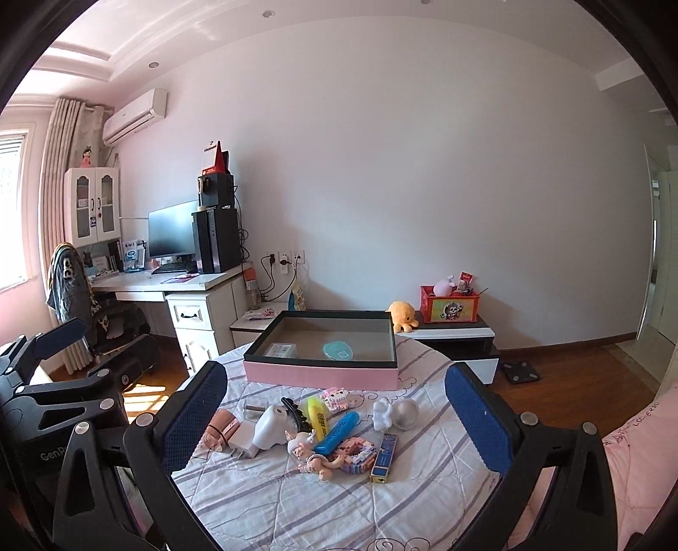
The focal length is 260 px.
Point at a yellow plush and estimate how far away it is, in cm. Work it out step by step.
Pixel: (403, 316)
Opposite edges: (396, 301), (408, 332)
Size in the image = √((408 - 396)² + (332 - 301)²) = 33 px
True size ≈ 17.5 cm
Distance from the camera = focal length × true size / size in the image = 260 × 17.5 / 33 = 137.9 cm
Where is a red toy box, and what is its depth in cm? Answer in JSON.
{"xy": [449, 303], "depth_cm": 134.5}
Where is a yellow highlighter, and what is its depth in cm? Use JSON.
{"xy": [318, 418], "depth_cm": 34.5}
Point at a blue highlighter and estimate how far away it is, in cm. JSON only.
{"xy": [337, 432], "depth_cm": 30.7}
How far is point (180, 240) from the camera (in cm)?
152.9
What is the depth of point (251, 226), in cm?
160.3
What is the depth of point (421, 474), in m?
0.24
